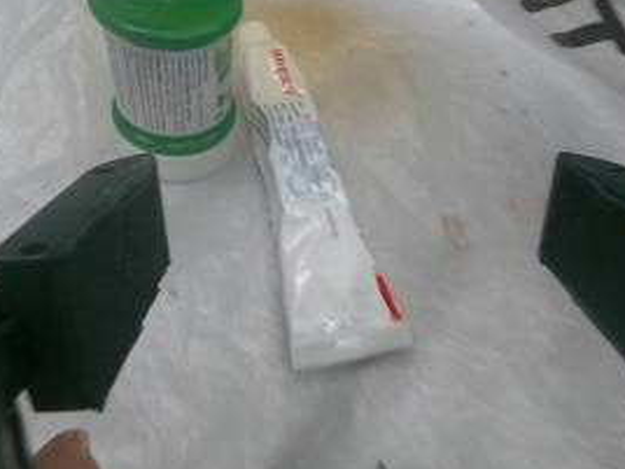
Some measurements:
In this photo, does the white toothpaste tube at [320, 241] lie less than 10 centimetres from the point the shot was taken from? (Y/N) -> N
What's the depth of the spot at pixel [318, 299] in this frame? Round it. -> About 14 centimetres.
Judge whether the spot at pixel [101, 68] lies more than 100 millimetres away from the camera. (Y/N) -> Y
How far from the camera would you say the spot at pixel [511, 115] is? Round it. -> The depth is 21 centimetres.
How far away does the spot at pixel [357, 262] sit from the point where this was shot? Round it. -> Roughly 15 centimetres from the viewpoint.
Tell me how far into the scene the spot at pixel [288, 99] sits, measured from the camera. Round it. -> 17 centimetres from the camera.
